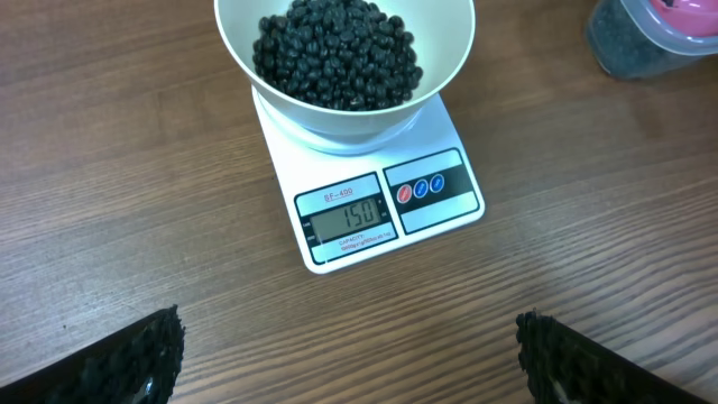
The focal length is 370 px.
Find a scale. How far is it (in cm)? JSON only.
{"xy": [379, 192], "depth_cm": 28.6}
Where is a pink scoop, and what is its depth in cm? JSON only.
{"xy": [699, 18], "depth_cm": 30.3}
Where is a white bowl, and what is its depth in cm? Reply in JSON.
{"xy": [440, 21], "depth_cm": 27.5}
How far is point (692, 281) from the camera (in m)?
0.315
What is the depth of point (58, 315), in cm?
25.5
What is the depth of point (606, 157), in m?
0.342
